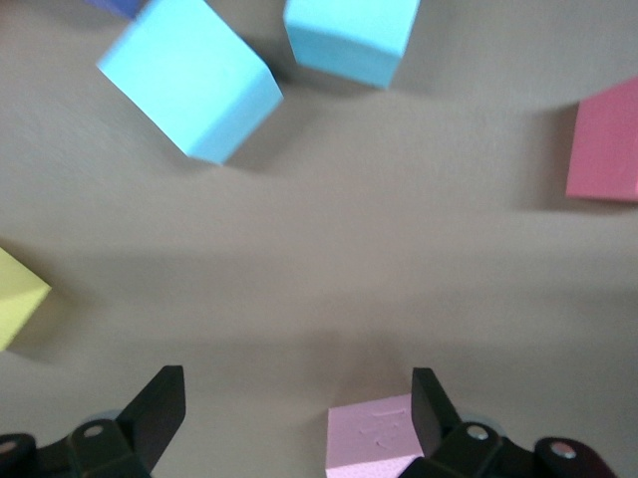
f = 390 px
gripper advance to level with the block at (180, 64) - 3.5 cm.
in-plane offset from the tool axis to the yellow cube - 18.1 cm to the left, 2.5 cm up.
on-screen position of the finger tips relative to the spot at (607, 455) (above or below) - Above.
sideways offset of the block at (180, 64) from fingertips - 5.8 cm to the left.
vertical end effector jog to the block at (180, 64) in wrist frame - 14.7 cm up.
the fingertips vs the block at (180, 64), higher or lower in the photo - Lower.
